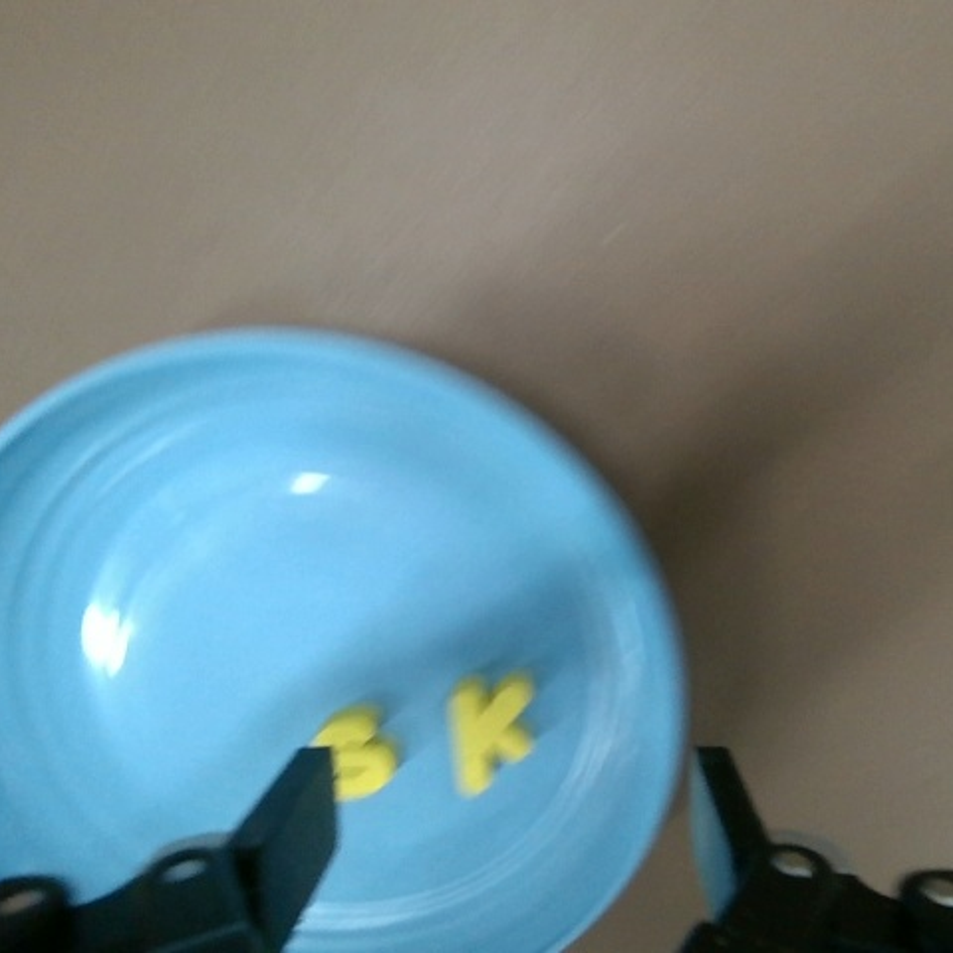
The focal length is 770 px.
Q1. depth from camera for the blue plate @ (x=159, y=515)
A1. I'd say 0.202 metres.

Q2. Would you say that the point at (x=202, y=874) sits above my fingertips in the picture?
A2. No.

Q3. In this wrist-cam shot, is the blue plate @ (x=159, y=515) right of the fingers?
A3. No.

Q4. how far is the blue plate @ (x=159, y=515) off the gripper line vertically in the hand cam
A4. 0.051 metres up.

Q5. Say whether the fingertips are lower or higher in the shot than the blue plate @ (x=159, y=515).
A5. The fingertips are lower in the shot.

